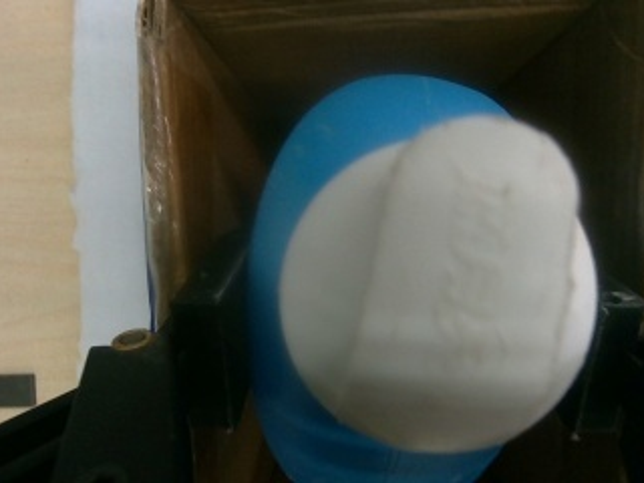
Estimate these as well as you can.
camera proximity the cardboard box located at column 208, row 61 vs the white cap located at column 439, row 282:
the white cap
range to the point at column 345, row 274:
2.5in
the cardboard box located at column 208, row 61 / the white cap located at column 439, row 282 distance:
3.2in
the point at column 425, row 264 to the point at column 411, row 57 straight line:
2.4in
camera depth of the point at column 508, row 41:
4.4in
